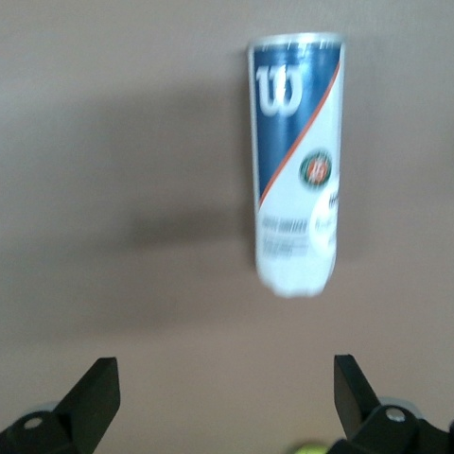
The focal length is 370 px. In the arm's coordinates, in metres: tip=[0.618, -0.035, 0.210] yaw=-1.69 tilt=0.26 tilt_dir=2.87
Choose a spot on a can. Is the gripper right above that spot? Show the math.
Can: pixel (296, 70)
Where the gripper would land: (246, 207)
Gap right in the picture ~ 0.039 m
Gap up in the picture ~ 0.125 m
Picture right, in the arm's axes = (cos(yaw), sin(yaw)) = (cos(-1.69), sin(-1.69)) = (-0.119, -0.993)
Picture up, in the arm's axes = (-sin(yaw), cos(yaw)) = (0.993, -0.119)
Move = gap right * picture right + gap up * picture up = 0.039 * (-0.119, -0.993) + 0.125 * (0.993, -0.119) = (0.119, -0.054) m
Target = tip + move = (0.618, -0.035) + (0.119, -0.054) = (0.737, -0.089) m
Distance to move = sqrt(0.119**2 + (-0.054)**2) = 0.131 m
Lined up (within 0.02 m)? 0.131 >= 0.02, so no
